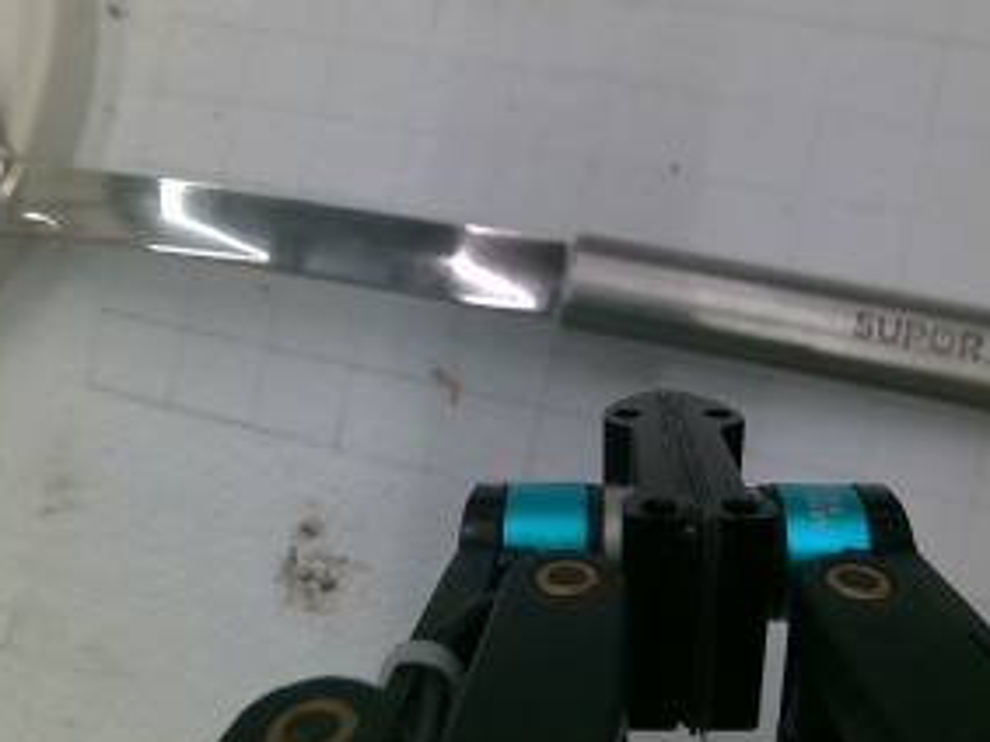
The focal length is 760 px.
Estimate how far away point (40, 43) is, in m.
0.191
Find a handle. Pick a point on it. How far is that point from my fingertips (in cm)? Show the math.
Where the fingertips would meet: at (656, 469), depth ≈ 11.4 cm
Handle: at (809, 323), depth ≈ 15.3 cm
Ahead = object depth − fingertip depth = 15.3 − 11.4 = 3.9 cm
Right of the fingertips ≈ 3.4 cm
Down from the fingertips ≈ -2.7 cm
Total distance = √(ahead² + right² + down²) = √(3.9² + 3.4² + (-2.7)²) = 5.8 cm
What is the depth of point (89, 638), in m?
0.192
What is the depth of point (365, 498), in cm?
18.2
